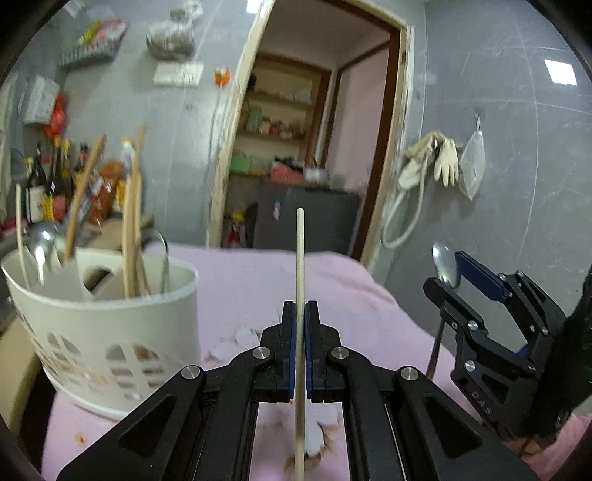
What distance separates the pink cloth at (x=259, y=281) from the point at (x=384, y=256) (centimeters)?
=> 82.4
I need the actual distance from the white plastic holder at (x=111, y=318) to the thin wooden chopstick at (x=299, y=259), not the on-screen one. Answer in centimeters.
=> 11.7
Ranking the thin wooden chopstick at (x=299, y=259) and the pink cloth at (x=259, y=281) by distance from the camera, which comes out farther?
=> pink cloth
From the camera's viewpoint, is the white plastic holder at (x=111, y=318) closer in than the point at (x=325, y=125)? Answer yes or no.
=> Yes.
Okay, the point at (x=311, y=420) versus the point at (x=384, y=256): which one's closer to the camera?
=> point at (x=311, y=420)
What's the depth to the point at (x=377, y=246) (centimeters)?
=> 102.0
